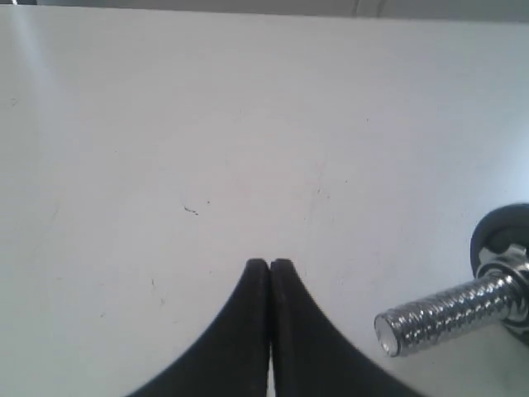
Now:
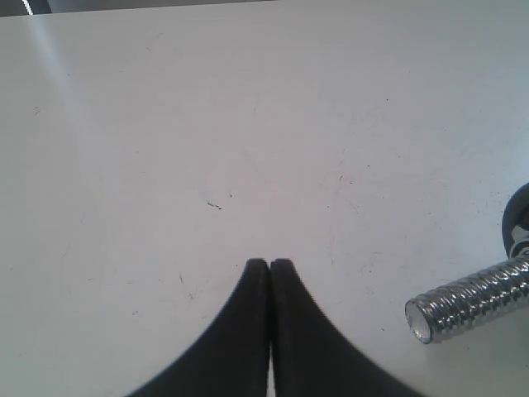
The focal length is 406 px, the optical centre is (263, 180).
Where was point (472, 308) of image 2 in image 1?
[438, 325]
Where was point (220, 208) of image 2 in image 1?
[196, 213]
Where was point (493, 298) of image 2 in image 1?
[458, 315]
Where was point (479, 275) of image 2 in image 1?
[447, 293]
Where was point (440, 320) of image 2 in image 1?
[407, 335]
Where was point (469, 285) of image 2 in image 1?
[437, 302]
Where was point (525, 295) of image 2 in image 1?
[489, 314]
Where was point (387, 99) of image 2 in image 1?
[367, 117]
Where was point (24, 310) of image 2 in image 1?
out of view
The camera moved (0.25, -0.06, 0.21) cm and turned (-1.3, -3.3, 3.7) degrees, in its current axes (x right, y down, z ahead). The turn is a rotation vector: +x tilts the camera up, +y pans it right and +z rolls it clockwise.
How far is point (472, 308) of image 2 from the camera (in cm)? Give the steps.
Match in image 1: (438, 325)
Lens distortion: small
Without the rotation = (438, 325) rotated by (1.3, 3.3, -3.7) degrees = (474, 306)
Shift in x = 474 − 472 = 2 px, too small to triangulate
Depth by eye ≈ 18.9 cm
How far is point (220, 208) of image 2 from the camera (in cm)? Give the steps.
Match in image 1: (196, 213)
Lens distortion: small
Without the rotation = (196, 213) rotated by (1.3, 3.3, -3.7) degrees = (222, 207)
Shift in x = 222 − 220 = 2 px, too small to triangulate
Depth by eye ≈ 31.5 cm
